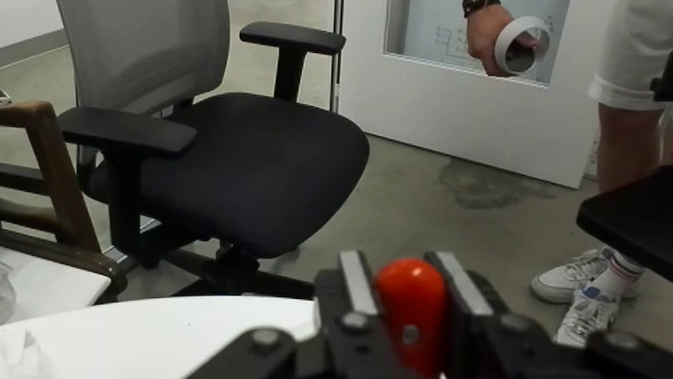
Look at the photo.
Operator: How far off is point (x=45, y=216) from whoever took this picture?
Robot: 2.7 feet
Operator: Is point (x=343, y=92) farther from the camera than point (x=573, y=248), or is it the other way around?
Robot: point (x=343, y=92)
Operator: Point (x=374, y=370) and point (x=538, y=74): which of them is farther from the lens?
Robot: point (x=538, y=74)
Operator: How far into the scene is point (x=521, y=217), counting from the camera?
Robot: 6.6 feet
Operator: Give me the range from the camera to point (x=548, y=109).
Robot: 6.7 feet
